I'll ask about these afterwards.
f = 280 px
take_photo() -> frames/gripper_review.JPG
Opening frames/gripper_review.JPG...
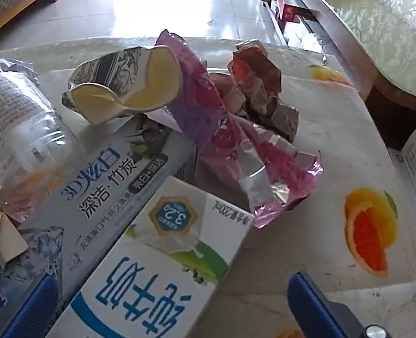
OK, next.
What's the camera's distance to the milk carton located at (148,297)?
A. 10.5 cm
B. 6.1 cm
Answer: A
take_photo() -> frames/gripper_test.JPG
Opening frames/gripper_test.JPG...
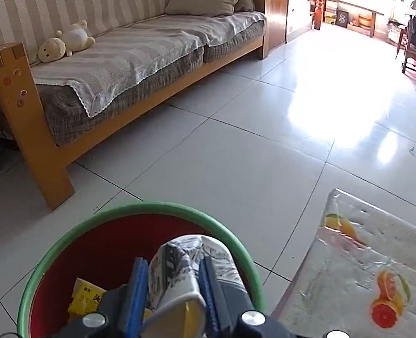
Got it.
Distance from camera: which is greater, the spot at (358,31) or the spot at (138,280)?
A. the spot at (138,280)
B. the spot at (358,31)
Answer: B
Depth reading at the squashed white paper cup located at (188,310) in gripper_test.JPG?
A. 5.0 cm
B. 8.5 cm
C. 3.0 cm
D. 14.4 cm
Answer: B
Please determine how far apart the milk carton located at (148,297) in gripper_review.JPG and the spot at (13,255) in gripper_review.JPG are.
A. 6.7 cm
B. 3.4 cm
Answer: A
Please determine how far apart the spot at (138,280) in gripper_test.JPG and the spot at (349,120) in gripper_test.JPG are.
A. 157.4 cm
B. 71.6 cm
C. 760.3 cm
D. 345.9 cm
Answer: A
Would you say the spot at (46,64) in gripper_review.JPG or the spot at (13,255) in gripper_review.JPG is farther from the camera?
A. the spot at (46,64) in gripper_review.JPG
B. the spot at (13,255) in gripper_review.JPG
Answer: A
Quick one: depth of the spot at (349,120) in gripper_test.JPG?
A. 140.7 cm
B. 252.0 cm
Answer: A
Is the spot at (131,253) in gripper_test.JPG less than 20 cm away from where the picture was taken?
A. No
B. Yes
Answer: A
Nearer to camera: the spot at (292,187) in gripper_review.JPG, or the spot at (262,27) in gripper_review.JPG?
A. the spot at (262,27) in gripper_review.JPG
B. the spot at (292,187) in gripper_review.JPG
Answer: B
